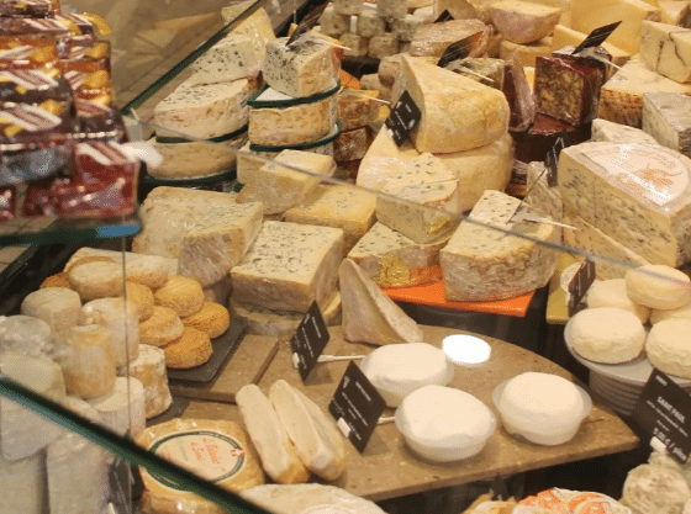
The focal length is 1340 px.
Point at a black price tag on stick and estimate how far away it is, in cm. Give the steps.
Location: (357, 407)
Edge pixels: (351, 361), (360, 452)
Span in pixels = sqrt((360 - 351)^2 + (452 - 361)^2) = 91 px
Real span ≈ 10.4 cm
Depth = focal length * real span / span in pixels = 1340 * 10.4 / 91 = 153.1 cm
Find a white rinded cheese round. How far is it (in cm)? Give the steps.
Location: (444, 423)
Edge pixels: (396, 414), (492, 430)
Span in pixels = sqrt((492 - 396)^2 + (430 - 414)^2) = 97 px
Real span ≈ 11.2 cm
Depth = focal length * real span / span in pixels = 1340 * 11.2 / 97 = 154.7 cm
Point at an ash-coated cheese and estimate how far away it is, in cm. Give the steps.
Location: (496, 253)
Edge pixels: (444, 277), (554, 227)
Span in pixels = sqrt((554 - 444)^2 + (277 - 227)^2) = 121 px
Real span ≈ 15.7 cm
Depth = focal length * real span / span in pixels = 1340 * 15.7 / 121 = 173.9 cm
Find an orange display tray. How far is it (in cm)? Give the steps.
Location: (441, 301)
Edge pixels: (383, 290), (527, 308)
Span in pixels = sqrt((527 - 383)^2 + (308 - 290)^2) = 145 px
Real span ≈ 19.7 cm
Depth = focal length * real span / span in pixels = 1340 * 19.7 / 145 = 182.1 cm
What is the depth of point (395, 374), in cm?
158.5
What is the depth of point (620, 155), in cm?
219.7
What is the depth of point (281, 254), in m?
1.925
